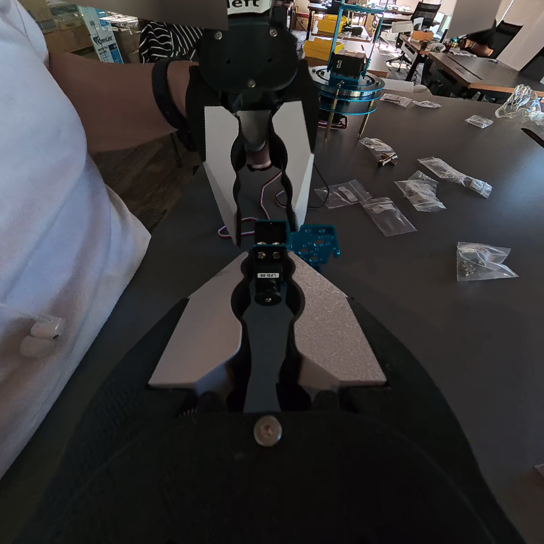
**Question:** What's the depth to point (412, 196)? (Unit: m)
**Answer:** 0.29 m.

**Question:** Depth of point (513, 1) from the viewer? (Unit: m)
**Answer:** 3.93 m.

**Question:** Under 0.14 m from the camera, point (410, 208)?
**Answer:** No.

**Question:** Is it point (84, 30) or point (92, 285) that's closer to the camera?
**Answer:** Point (92, 285).

**Question:** Depth check: which is nearer the camera, point (270, 222) or point (523, 100)?
**Answer:** Point (270, 222).

**Question:** Can you measure point (523, 100) to point (270, 222)? (Unit: m)
**Answer:** 0.71 m.

